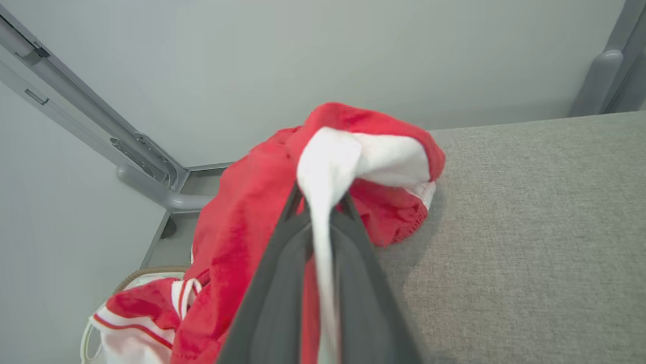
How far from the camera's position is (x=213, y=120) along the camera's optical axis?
625 mm

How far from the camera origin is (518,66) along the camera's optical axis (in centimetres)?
43.3

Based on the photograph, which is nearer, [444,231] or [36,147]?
[444,231]

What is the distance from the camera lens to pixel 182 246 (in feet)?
2.169

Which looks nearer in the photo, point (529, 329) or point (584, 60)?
point (529, 329)

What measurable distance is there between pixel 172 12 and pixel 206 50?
7.8cm

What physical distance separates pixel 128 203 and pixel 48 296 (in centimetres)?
21.1

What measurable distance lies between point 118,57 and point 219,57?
0.214m

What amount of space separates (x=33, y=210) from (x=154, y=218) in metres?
0.238

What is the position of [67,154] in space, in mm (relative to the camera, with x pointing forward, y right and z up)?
(473, -472, 50)

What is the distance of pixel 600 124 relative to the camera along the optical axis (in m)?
0.213

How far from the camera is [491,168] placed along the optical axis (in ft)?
0.692

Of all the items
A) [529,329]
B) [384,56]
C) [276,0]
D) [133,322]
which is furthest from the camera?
[384,56]

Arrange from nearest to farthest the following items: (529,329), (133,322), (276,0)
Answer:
1. (529,329)
2. (133,322)
3. (276,0)

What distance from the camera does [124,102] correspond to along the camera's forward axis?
0.606 metres

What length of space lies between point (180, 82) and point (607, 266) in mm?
648

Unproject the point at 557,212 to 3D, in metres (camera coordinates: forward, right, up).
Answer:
(0.177, 0.148, -0.019)

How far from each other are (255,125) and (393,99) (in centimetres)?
30.9

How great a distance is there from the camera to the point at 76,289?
0.483 meters

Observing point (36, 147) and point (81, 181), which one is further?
point (81, 181)

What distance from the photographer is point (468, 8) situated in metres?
0.373

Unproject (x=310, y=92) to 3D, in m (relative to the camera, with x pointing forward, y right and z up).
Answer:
(0.533, -0.023, 0.175)

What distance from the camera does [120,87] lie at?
569mm
